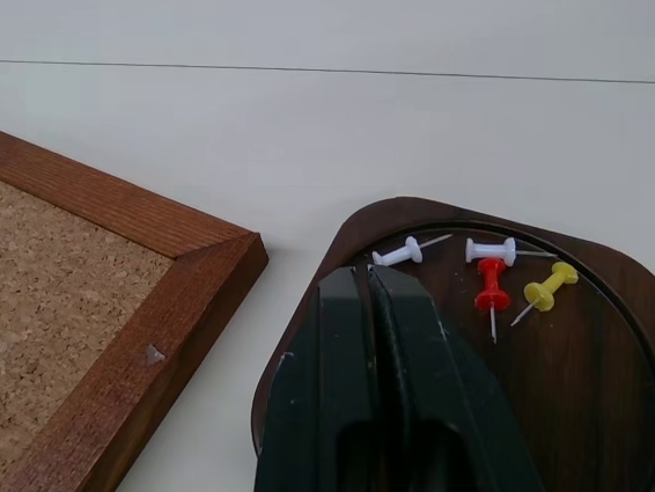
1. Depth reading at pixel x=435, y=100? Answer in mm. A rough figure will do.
193
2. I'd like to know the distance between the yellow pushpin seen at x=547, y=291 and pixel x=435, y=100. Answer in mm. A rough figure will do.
100
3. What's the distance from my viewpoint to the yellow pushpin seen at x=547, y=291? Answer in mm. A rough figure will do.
129
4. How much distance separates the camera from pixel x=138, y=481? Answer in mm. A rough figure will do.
115
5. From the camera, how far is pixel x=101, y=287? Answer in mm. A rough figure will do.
141
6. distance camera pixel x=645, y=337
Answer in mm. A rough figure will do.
122
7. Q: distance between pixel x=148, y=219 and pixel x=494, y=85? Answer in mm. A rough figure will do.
152
